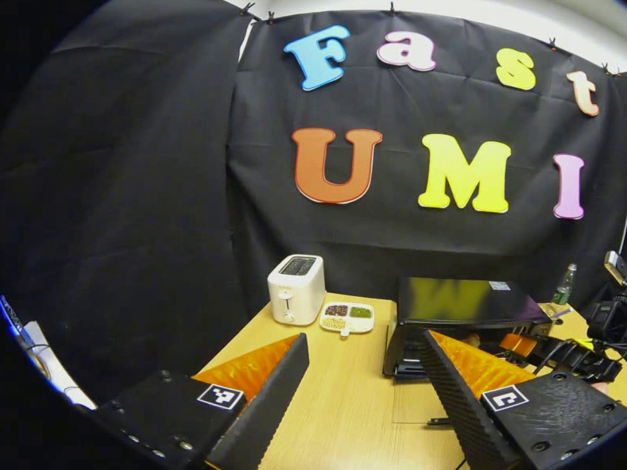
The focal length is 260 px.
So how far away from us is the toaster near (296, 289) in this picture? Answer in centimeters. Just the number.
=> 59.5
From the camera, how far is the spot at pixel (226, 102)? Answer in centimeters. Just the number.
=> 74.8
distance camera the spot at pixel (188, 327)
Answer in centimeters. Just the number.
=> 75.3
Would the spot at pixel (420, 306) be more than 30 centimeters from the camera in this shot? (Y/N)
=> Y
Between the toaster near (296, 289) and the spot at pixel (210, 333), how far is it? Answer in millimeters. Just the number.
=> 507
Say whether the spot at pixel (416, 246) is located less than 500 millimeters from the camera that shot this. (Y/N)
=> N
